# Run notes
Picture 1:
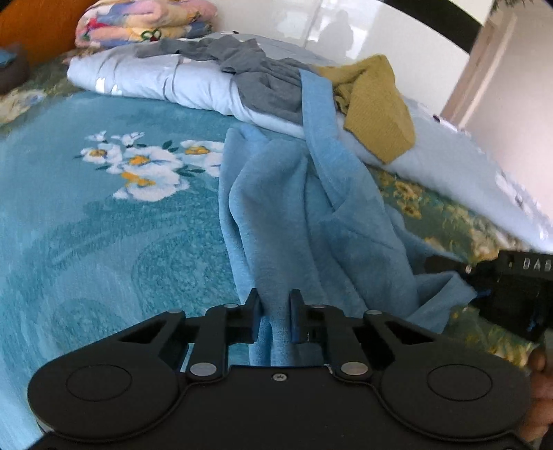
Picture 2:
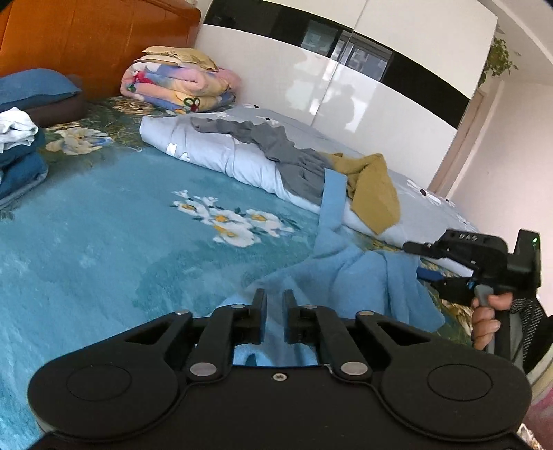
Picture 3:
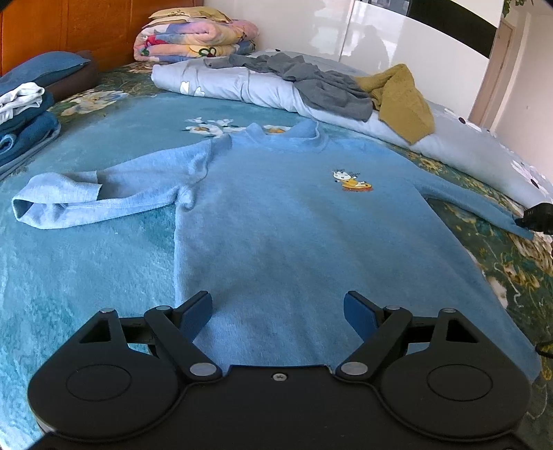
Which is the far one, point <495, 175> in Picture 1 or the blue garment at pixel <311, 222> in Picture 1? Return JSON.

{"value": "point <495, 175> in Picture 1"}

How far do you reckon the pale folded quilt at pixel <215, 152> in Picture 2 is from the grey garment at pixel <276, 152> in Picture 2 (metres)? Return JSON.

{"value_m": 0.146}

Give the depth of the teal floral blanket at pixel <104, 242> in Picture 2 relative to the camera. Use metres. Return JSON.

{"value_m": 0.285}

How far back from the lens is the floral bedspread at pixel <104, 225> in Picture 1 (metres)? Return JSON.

{"value_m": 0.187}

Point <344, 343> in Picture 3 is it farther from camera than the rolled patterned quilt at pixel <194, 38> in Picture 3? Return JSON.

{"value": false}

